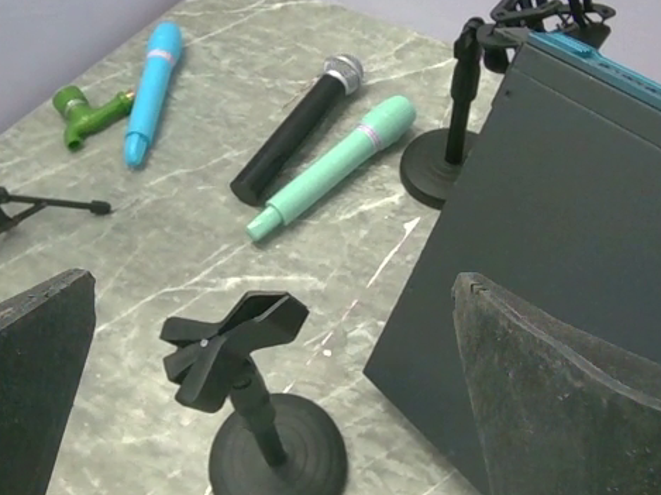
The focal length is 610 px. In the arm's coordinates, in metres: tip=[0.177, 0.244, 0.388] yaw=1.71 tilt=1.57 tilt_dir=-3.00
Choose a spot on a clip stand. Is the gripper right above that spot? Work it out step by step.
Clip stand: pixel (276, 456)
Where the gripper would land: below the image
Error right in the image ≈ -0.051 m
Error up in the image ≈ 0.071 m
Image right, in the arm's axes = (cos(yaw), sin(yaw)) = (cos(1.71), sin(1.71)) = (-0.139, 0.990)
Image up, in the arm's axes = (-sin(yaw), cos(yaw)) = (-0.990, -0.139)
Move = error right · image right + error up · image up = -0.051 · (-0.139, 0.990) + 0.071 · (-0.990, -0.139) = (-0.063, -0.060) m
Goal = tip + move = (0.177, 0.244) + (-0.063, -0.060) = (0.114, 0.184) m
Length of the move = √((-0.063)² + (-0.060)²) = 0.087 m
Lined up (within 0.02 m)? 0.087 ≥ 0.02, so no
